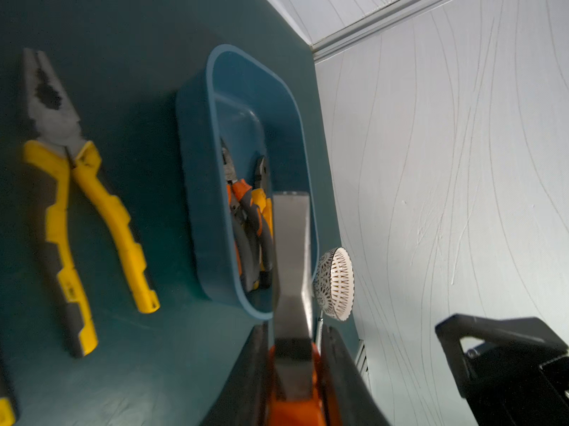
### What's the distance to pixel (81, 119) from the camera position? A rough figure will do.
Roughly 18 centimeters.

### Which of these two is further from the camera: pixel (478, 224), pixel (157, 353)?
Pixel (478, 224).

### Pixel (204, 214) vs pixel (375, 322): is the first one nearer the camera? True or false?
True.

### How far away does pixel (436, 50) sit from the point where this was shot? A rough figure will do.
Roughly 48 centimeters.

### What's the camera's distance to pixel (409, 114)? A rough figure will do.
Roughly 52 centimeters.

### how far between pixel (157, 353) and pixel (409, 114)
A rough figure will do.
Roughly 59 centimeters.

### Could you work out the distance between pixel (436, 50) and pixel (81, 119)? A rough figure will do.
Roughly 62 centimeters.

